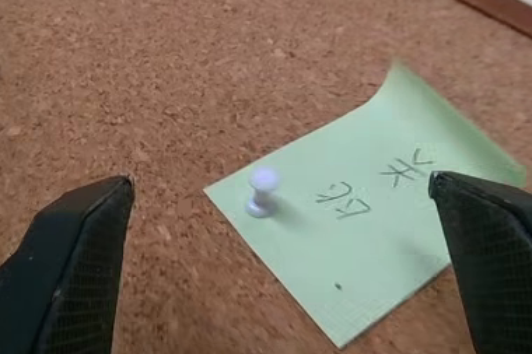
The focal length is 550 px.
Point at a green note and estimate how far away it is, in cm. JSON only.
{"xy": [368, 213], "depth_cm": 13.6}
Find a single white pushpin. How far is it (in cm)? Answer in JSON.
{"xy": [262, 189], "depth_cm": 12.7}
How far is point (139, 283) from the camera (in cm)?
12.1
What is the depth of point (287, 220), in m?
0.134
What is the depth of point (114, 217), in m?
0.095
